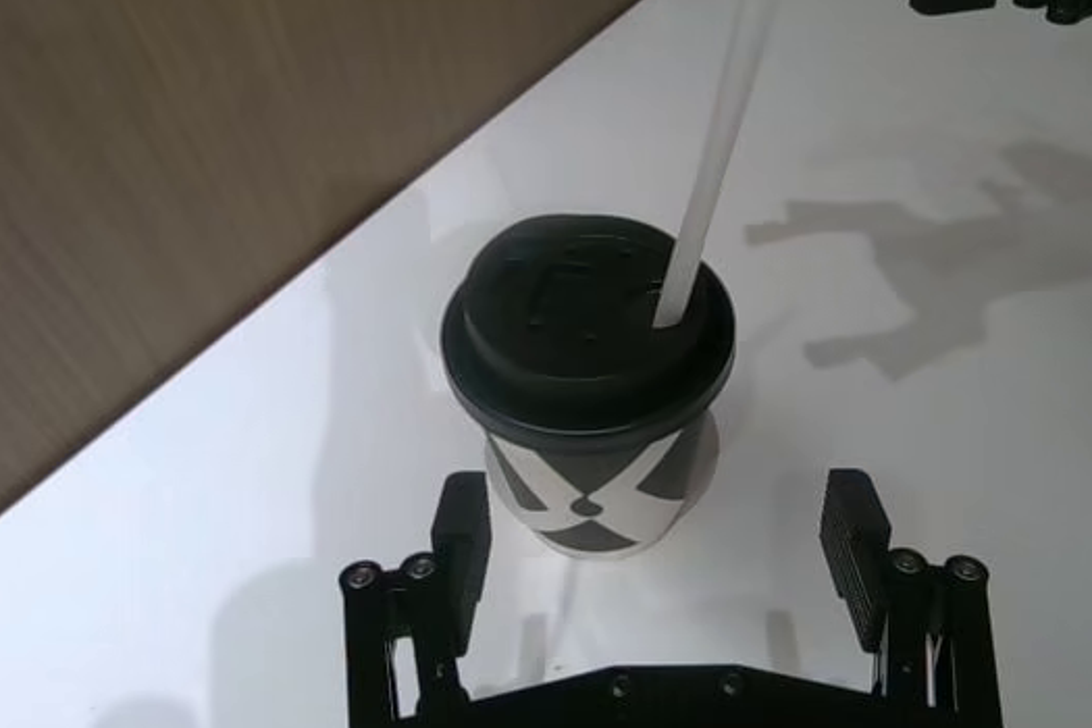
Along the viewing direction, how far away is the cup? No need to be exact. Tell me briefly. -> Somewhere near 0.23 m.
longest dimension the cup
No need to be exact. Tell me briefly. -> Around 0.12 m, longest side.
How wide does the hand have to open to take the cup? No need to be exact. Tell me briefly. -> Maybe 0.08 m.
